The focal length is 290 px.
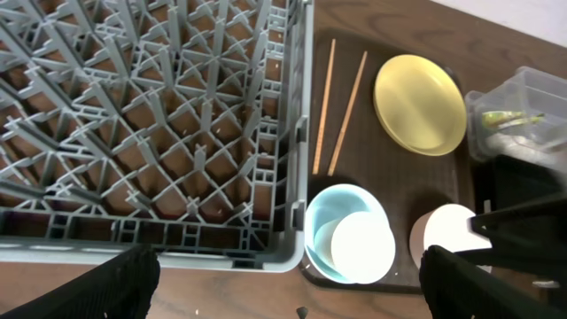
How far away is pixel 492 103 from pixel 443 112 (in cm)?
8.7

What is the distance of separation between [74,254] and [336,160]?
12.73 inches

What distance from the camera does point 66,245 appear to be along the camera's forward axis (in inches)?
11.11

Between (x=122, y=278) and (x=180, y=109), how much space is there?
318 millimetres

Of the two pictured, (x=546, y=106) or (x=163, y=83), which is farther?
(x=546, y=106)

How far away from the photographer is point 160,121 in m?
0.353

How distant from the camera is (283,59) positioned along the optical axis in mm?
434

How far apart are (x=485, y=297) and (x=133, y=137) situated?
359 mm

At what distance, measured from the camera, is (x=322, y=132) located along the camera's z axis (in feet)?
1.427

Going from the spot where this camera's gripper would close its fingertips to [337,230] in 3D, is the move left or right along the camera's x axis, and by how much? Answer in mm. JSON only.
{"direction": "right", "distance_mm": 57}

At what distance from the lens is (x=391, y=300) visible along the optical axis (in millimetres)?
400

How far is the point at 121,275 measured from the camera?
0.079 meters

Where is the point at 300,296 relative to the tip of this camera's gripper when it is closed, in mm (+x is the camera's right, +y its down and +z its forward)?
(20, 141, 272)

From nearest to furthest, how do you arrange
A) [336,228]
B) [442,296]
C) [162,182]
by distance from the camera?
[442,296]
[336,228]
[162,182]

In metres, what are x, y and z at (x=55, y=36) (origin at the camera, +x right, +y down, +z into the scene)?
(-0.235, -0.126, 0.290)

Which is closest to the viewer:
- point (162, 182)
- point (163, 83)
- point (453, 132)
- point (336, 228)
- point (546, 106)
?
point (336, 228)

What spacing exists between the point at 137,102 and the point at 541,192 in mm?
703

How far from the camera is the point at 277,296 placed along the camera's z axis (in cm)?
35.9

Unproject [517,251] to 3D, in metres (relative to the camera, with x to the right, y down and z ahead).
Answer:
(0.195, 0.076, 0.239)

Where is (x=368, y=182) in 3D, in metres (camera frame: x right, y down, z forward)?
(0.126, 0.034, 0.436)

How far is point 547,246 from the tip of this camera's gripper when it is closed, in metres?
0.240

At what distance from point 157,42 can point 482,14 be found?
26.21 inches

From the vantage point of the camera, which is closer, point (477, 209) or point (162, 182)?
point (162, 182)

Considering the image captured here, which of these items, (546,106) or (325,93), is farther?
(546,106)

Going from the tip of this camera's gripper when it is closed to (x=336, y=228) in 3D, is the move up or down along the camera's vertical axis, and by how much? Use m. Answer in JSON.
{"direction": "down", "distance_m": 0.039}

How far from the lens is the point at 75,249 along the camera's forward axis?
0.236 meters

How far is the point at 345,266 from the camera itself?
30.8cm
